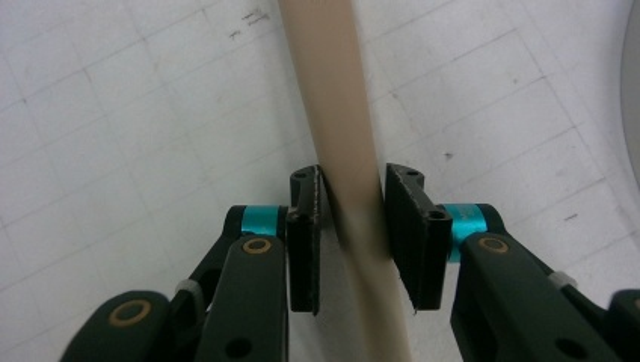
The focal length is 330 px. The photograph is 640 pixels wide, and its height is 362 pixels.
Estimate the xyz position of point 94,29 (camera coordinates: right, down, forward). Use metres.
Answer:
(-0.080, -0.054, 0.115)

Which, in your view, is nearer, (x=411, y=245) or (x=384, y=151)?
(x=411, y=245)

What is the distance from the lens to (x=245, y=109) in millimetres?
110

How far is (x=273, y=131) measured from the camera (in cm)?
11.0

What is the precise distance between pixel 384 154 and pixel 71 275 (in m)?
0.111

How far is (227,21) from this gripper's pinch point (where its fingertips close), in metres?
0.074

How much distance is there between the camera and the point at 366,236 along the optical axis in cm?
8.9

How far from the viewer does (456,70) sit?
112mm

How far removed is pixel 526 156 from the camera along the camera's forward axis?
109mm

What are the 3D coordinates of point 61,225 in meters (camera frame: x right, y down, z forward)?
(-0.086, 0.015, 0.109)

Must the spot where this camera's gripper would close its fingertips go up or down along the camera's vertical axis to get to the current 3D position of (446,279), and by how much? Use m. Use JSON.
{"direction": "down", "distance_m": 0.022}

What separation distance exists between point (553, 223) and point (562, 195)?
0.40 inches

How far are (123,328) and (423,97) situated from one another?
0.340 feet

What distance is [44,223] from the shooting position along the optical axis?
4.29 inches

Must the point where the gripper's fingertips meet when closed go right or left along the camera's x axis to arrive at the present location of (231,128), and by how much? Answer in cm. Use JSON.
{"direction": "left", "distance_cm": 3.8}

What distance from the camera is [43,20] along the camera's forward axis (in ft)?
0.383

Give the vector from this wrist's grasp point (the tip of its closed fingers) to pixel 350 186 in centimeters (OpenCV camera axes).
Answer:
(0.0, -0.5, -2.3)

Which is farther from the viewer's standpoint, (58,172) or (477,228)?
(58,172)

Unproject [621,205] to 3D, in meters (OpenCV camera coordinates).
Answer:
(0.099, 0.008, 0.107)

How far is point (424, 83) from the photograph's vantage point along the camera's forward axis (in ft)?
0.368

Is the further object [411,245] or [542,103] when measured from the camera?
[542,103]

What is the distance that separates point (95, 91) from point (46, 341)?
0.276 ft

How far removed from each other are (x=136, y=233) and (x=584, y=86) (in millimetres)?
158

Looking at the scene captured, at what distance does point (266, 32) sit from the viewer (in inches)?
4.40

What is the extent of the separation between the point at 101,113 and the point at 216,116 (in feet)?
0.133
